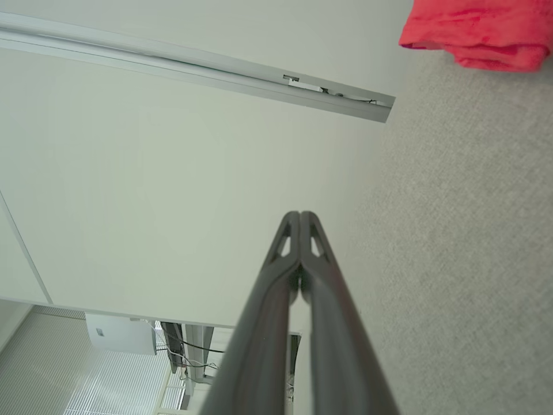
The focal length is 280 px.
Prompt: i need the depth for the spot at pixel (421, 388)
Give it in millimeters.
Response: The depth is 191 mm.

Prompt: Is the distance from the camera to the spot at pixel (194, 304) smaller than the distance from the camera to the spot at pixel (132, 218)? Write 1 for yes and 0 for no.
Response: 0

Prompt: Report the point-to-point distance between the spot at pixel (194, 304) and the spot at pixel (432, 37). Give it in millimeters.
Response: 1183 mm or so.

Prompt: Need depth of the spot at pixel (502, 251) from the camera. Give it in millimeters.
Response: Close to 143 mm.

